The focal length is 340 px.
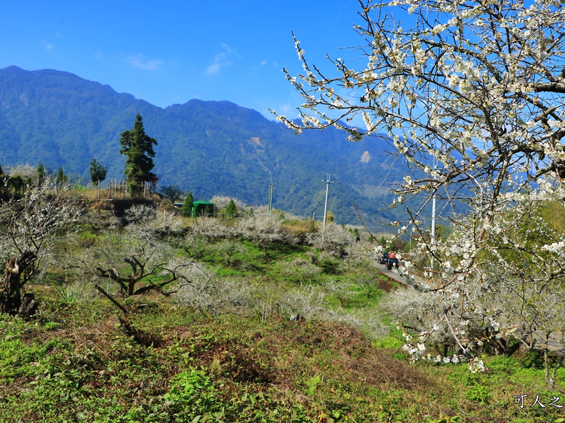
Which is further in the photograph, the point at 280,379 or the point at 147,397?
the point at 280,379

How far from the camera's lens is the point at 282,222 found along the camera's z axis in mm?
28929

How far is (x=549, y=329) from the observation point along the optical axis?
23.4 feet

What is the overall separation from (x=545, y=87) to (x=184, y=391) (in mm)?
4850

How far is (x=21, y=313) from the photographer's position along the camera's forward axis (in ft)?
21.8

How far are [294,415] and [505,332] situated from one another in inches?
104

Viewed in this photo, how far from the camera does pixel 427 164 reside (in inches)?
98.6

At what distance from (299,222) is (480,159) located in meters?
28.3

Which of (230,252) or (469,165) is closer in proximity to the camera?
(469,165)

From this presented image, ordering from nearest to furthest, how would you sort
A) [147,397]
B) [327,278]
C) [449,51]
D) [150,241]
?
[449,51] → [147,397] → [150,241] → [327,278]

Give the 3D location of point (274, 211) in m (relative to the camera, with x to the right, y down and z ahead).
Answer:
(-0.86, 0.02, 37.22)

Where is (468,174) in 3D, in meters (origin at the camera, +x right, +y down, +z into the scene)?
(1.16, -0.23, 2.09)

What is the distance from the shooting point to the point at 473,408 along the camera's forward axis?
5651mm

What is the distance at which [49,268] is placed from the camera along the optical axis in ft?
42.1

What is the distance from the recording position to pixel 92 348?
206 inches

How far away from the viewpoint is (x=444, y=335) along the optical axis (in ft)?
29.2

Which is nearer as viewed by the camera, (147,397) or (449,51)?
(449,51)

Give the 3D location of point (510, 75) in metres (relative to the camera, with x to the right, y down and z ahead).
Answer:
(1.40, -0.84, 2.06)

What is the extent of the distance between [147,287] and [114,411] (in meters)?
6.57

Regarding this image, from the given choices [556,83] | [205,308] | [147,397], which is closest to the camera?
[556,83]

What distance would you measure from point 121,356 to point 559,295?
30.6 feet

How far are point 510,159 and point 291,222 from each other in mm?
27321

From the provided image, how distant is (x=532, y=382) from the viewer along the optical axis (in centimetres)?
696
